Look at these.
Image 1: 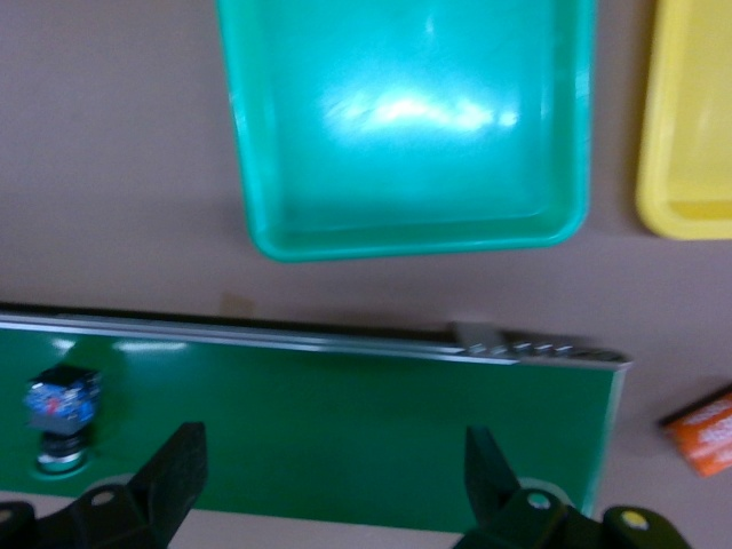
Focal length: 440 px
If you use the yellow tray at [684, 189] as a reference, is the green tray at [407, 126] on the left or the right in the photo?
left
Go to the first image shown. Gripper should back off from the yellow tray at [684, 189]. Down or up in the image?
down
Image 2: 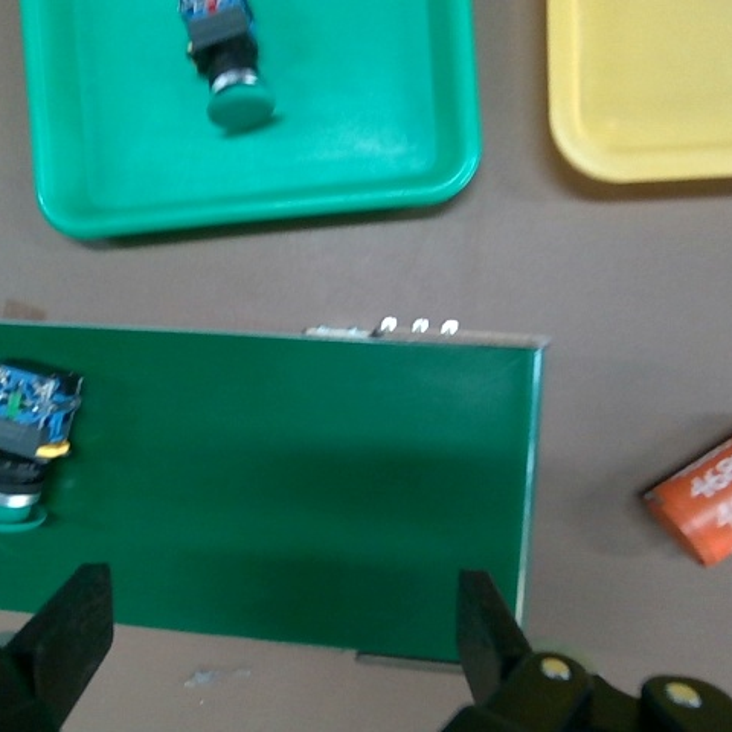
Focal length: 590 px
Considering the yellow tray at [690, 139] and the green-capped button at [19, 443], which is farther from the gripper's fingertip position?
the yellow tray
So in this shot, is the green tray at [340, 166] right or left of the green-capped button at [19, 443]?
right
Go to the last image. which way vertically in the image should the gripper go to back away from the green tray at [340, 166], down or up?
down
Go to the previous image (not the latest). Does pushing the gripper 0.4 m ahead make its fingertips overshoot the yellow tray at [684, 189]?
yep
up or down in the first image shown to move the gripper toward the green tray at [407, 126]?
up
